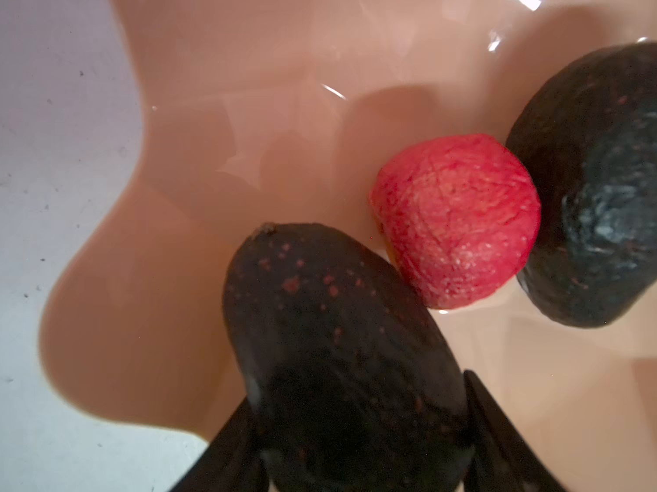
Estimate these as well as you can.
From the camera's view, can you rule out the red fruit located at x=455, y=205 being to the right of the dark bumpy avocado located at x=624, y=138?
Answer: yes
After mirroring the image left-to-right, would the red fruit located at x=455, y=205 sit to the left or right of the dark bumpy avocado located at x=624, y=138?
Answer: right
